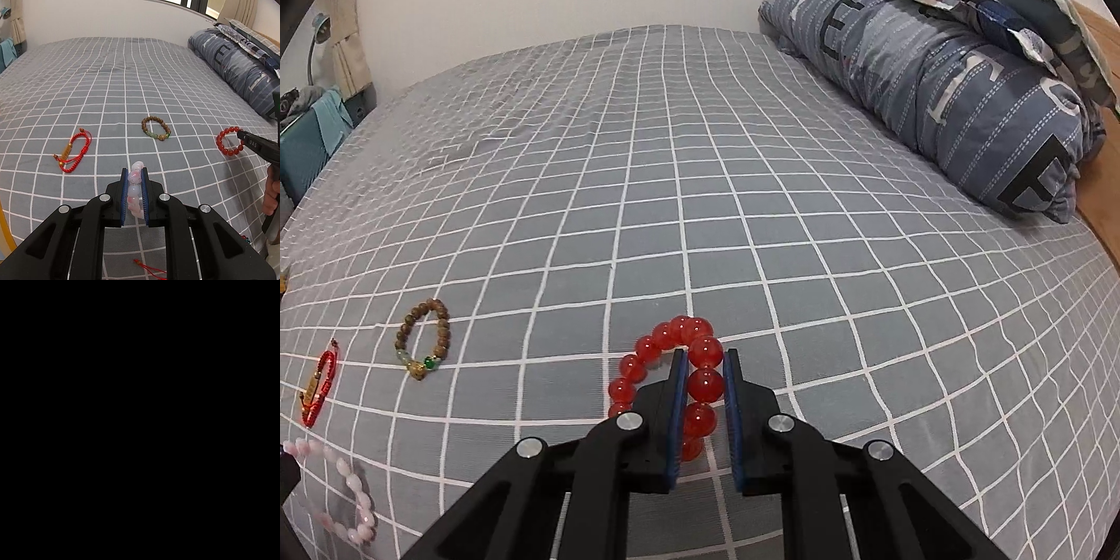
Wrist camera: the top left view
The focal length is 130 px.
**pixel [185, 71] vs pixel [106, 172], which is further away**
Pixel [185, 71]

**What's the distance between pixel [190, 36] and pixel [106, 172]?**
~1.223 m

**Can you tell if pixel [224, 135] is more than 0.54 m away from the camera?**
No

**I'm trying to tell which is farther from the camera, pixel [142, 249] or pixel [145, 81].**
Pixel [145, 81]

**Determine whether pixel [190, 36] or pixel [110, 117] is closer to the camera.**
Pixel [110, 117]

